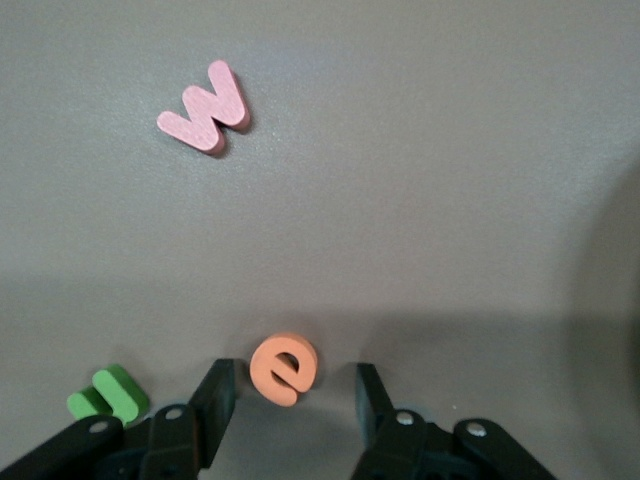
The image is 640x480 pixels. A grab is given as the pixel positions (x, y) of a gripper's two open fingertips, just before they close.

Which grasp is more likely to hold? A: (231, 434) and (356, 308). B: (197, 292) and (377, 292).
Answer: A

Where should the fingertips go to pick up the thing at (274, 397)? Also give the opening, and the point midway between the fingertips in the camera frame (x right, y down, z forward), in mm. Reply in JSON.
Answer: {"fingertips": [[231, 337], [339, 392]], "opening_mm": 48, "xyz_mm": [-15, 49, 154]}

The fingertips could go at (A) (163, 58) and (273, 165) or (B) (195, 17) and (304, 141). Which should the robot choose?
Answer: A

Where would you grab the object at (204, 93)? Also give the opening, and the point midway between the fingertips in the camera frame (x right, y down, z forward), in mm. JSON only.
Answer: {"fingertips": [[153, 61], [268, 177]], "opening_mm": 67, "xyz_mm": [-45, -49, 154]}

